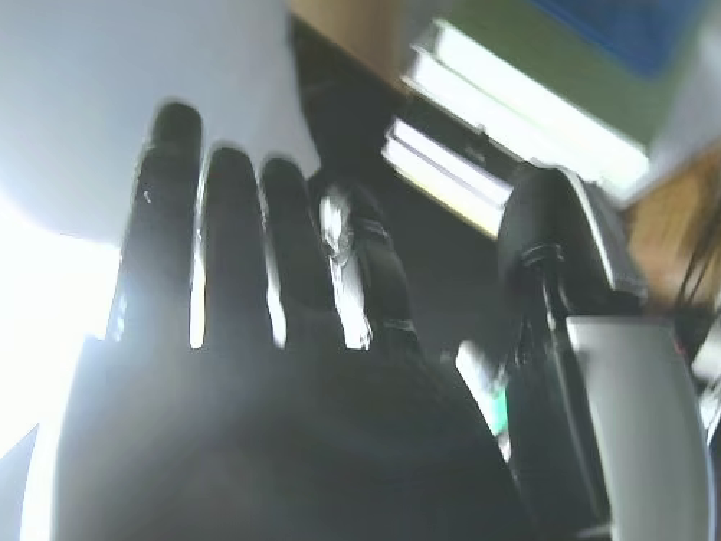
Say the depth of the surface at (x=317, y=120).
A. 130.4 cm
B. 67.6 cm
B.
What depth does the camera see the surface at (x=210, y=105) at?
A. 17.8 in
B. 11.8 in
A.
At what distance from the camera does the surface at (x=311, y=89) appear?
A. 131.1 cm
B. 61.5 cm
B.
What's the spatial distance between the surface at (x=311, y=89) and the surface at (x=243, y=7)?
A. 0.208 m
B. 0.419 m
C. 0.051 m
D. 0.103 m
A.
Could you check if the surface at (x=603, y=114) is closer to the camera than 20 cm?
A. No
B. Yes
A.
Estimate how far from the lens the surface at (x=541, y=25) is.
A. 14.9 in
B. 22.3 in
A.
